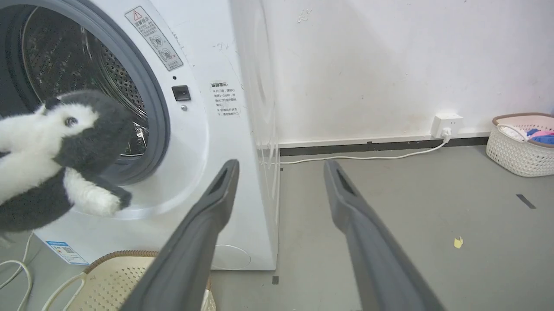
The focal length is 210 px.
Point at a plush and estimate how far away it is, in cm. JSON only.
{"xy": [43, 143], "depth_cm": 23.4}
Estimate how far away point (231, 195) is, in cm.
9.4
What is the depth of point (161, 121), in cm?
32.9
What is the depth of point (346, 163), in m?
0.883
